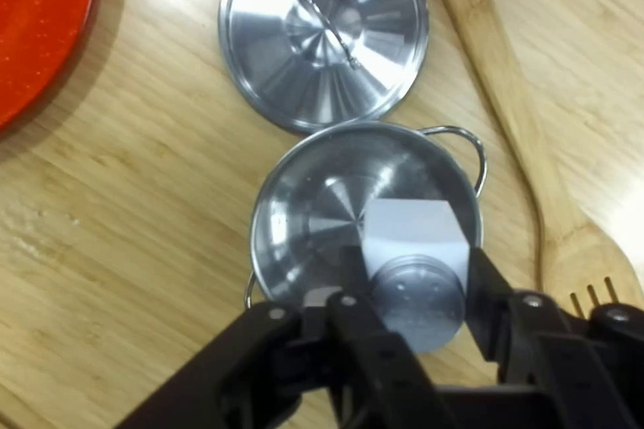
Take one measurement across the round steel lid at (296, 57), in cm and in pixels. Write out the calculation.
Real span ≈ 11.7 cm
Edges: (224, 57), (424, 57)
Apparent span = 424 - 224 = 200 px
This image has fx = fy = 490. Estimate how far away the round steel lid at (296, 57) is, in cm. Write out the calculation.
Depth = focal length * real span / apparent span = 490 * 11.7 / 200 = 28.7 cm
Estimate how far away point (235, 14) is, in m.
0.280
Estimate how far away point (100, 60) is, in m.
0.288
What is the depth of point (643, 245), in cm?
31.5
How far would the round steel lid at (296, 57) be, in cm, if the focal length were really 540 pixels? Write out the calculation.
Depth = focal length * real span / apparent span = 540 * 11.7 / 200 = 31.6 cm
